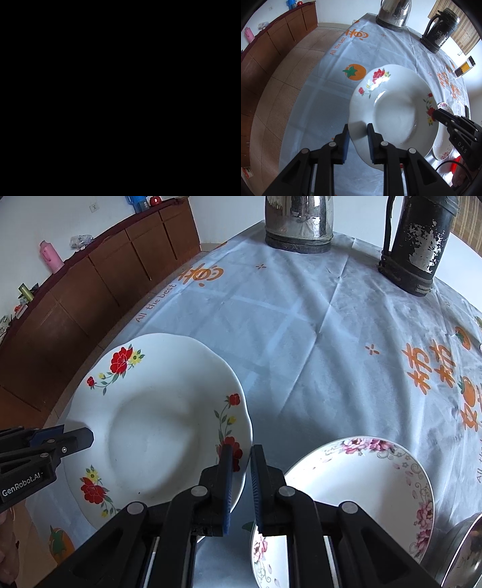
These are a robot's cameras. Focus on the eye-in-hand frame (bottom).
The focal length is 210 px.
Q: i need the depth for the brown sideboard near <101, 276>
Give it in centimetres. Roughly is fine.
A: Around 123 cm.
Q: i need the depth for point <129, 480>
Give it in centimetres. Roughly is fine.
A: Around 15 cm.
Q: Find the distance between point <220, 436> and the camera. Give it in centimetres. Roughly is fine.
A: Around 14 cm.
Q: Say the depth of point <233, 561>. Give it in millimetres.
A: Around 147 mm.
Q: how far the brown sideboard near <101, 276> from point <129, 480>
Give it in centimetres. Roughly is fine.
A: Around 184 cm.
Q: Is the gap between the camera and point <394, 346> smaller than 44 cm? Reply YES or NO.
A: YES.
